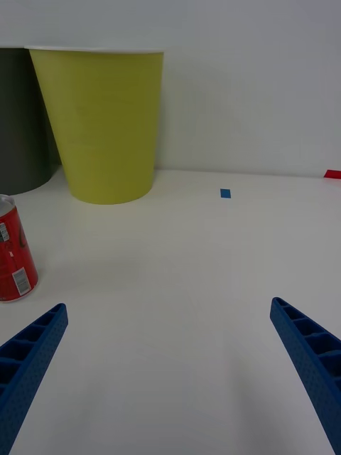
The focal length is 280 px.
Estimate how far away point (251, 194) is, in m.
0.531
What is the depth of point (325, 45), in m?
0.472
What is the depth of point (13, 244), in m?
0.266
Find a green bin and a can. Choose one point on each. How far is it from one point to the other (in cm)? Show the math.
Green bin: at (102, 121), depth ≈ 39.4 cm
Can: at (14, 248), depth ≈ 26.8 cm
Gap in the image plane ≈ 18.1 cm
Depth gap = 39.4 − 26.8 = 12.6 cm
Total distance = √(gap in the image plane² + depth gap²) = √(18.1² + 12.6²) = 22.1 cm
